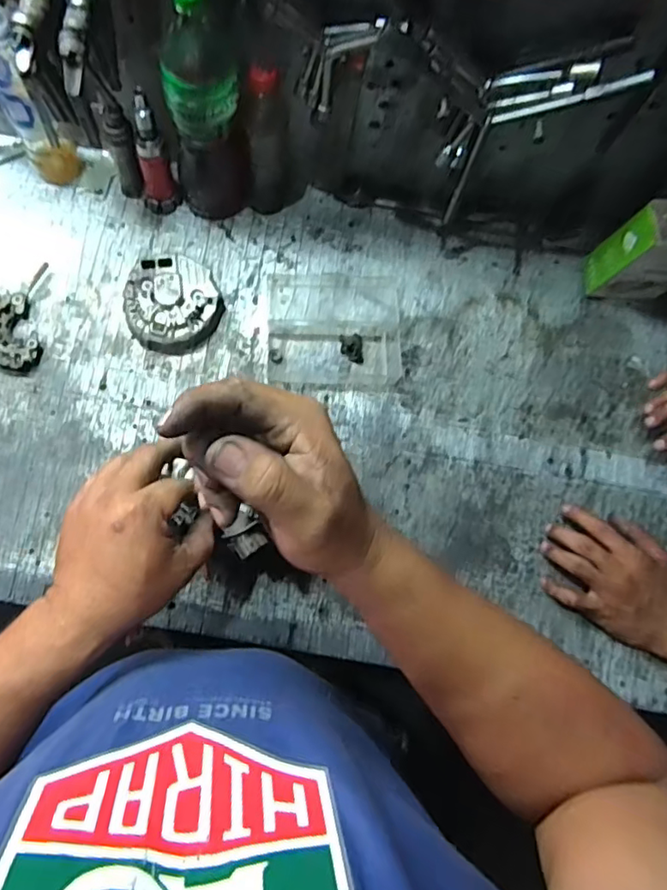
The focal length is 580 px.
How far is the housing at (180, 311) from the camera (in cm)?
69.6
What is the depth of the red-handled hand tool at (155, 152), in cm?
67.3
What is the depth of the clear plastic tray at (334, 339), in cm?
70.5
